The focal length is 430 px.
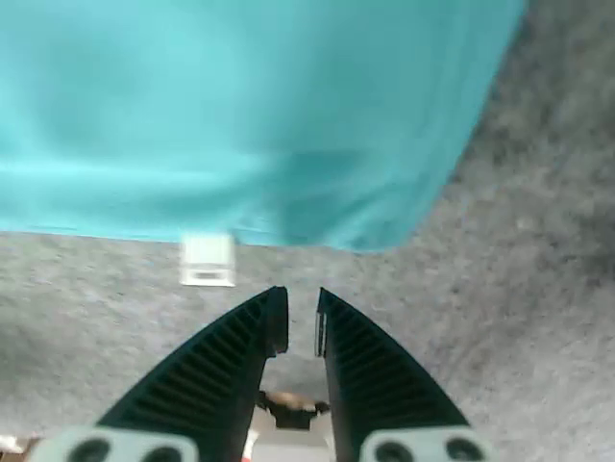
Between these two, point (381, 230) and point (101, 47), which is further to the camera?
point (381, 230)

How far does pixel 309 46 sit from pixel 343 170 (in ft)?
0.118

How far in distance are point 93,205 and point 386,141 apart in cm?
9.4

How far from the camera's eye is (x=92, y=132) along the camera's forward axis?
0.385 feet

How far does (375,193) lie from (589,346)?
0.422ft

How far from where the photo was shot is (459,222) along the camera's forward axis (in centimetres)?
13.5

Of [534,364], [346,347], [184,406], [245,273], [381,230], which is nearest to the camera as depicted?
[184,406]

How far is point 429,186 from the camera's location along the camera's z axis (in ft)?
0.410

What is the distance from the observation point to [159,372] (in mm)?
91

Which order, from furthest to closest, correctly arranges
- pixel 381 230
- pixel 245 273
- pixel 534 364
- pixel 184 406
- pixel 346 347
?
pixel 534 364, pixel 245 273, pixel 381 230, pixel 346 347, pixel 184 406

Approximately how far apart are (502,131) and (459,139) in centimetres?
1.0

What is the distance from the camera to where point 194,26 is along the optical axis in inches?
3.74

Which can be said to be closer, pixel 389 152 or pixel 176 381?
pixel 176 381

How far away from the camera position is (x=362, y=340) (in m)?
0.107

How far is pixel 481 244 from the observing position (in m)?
0.142

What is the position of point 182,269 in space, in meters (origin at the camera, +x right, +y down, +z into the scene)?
(-0.050, 0.014, 0.161)

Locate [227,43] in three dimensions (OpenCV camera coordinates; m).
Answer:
(-0.020, -0.042, 0.097)

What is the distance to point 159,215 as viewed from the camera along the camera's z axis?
13.9 cm

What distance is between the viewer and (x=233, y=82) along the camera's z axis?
104mm

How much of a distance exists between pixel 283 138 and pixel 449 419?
76 mm

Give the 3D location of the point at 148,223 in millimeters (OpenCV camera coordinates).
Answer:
(-55, -3, 143)

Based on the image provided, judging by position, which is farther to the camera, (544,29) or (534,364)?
(534,364)

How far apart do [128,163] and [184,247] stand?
0.038 m
